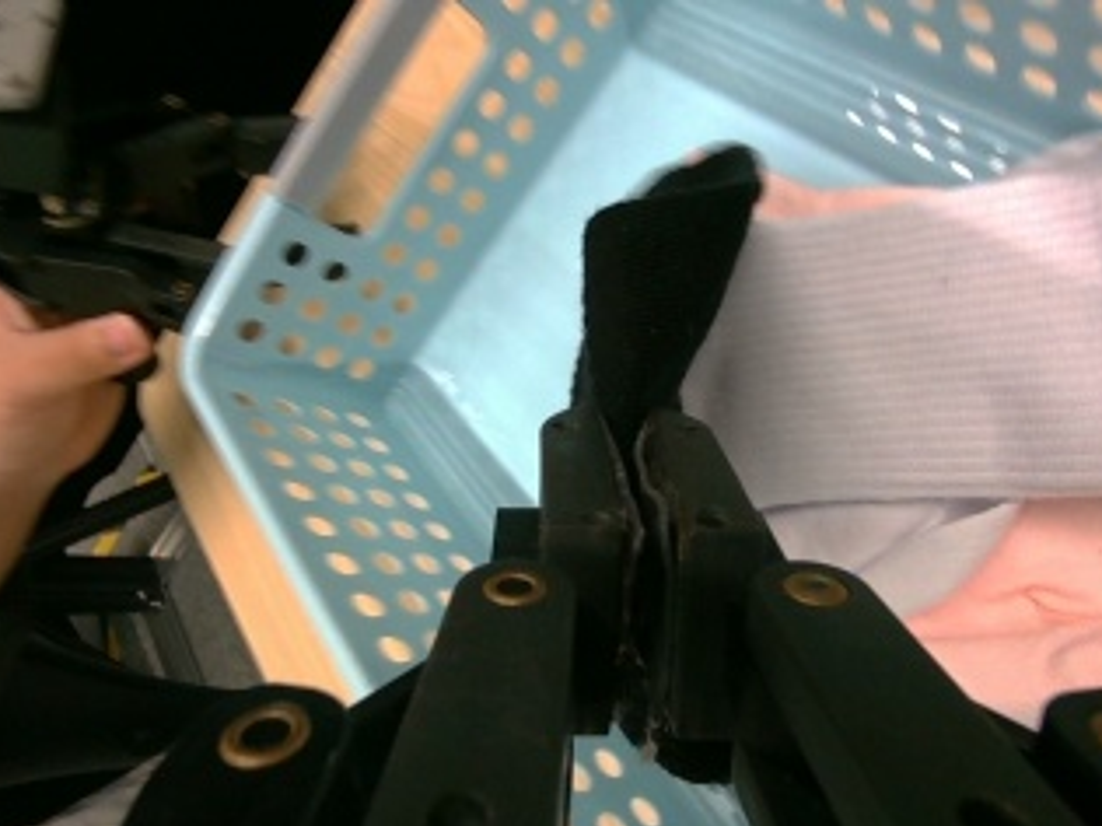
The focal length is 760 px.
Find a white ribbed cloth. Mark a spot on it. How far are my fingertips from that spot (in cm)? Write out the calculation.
Where the fingertips would meet: at (611, 463), depth ≈ 11.2 cm
White ribbed cloth: at (981, 341), depth ≈ 16.9 cm
Ahead = object depth - fingertip depth = 16.9 - 11.2 = 5.7 cm
Right of the fingertips ≈ 8.7 cm
Down from the fingertips ≈ -2.4 cm
Distance = √(ahead² + right² + down²) = √(5.7² + 8.7² + (-2.4)²) = 10.7 cm
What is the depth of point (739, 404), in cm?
20.0
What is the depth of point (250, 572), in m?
0.353
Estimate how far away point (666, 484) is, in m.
0.086
